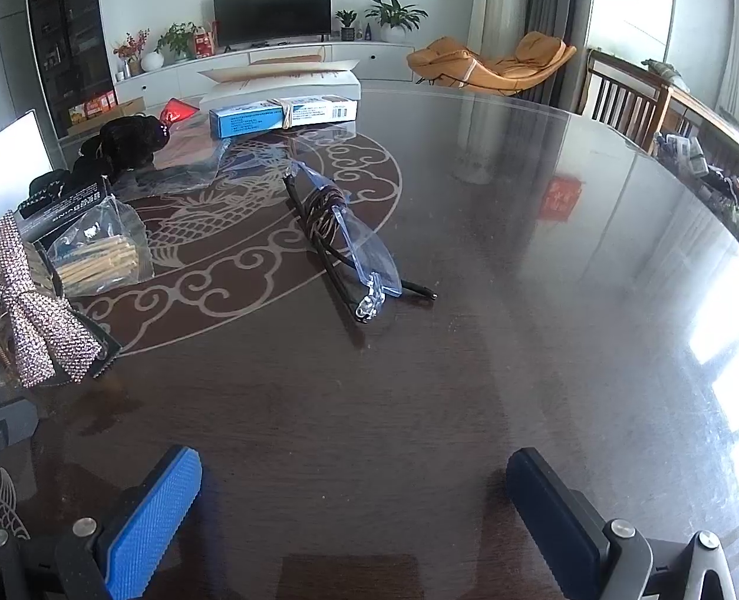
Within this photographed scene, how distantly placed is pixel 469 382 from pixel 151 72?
3.240m

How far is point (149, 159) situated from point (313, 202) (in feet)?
0.589

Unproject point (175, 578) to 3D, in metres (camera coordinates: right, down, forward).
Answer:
(-0.060, 0.085, 0.075)

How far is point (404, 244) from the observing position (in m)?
0.193

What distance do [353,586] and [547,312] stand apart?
14.5cm

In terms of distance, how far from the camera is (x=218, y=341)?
14.2cm

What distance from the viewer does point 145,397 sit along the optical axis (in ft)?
0.397

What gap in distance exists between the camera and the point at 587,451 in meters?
0.112

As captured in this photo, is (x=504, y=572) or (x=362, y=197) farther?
(x=362, y=197)

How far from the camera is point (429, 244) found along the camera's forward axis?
0.195 metres

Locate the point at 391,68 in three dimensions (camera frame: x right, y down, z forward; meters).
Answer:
(0.189, -1.788, 2.367)

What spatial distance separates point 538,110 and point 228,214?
51.7cm

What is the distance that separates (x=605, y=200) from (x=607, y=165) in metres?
0.127

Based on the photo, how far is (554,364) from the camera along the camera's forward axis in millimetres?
141

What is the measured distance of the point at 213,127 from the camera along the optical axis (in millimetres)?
290

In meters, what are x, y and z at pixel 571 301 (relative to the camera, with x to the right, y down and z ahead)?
(0.106, -0.002, 0.170)

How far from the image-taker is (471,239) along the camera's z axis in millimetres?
200

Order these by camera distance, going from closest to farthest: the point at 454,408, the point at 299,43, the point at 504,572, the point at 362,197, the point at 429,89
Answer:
the point at 504,572, the point at 454,408, the point at 362,197, the point at 429,89, the point at 299,43

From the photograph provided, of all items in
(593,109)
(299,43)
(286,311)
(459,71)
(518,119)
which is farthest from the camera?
(299,43)

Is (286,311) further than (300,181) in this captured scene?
No

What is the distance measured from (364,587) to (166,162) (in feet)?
1.024

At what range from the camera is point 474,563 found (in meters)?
0.086

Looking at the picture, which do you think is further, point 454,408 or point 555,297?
point 555,297
